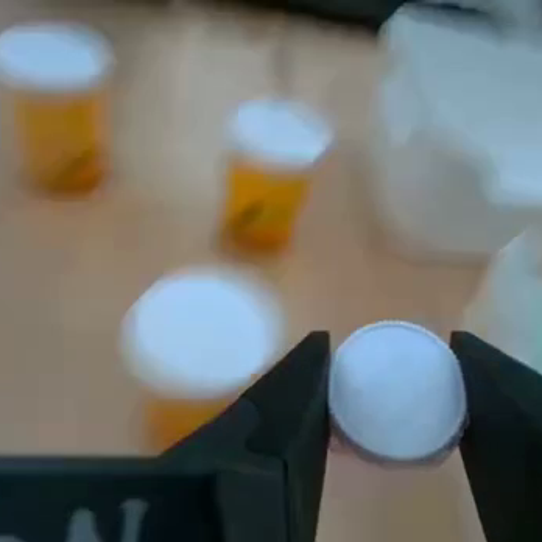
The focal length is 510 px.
- Quick one: is the yellowish bottle at (281, 134) under 8.4 cm wide?
- Yes.
- Distance of the white cap at (394, 387) relative to the yellowish bottle at (281, 134)?
- 17.3 cm.
- How long do you think the yellowish bottle at (281, 134) is?
- 8.0 cm.
- Is the yellowish bottle at (281, 134) nearer the camera than the white cap at (394, 387), or is it the reverse?
- The white cap.
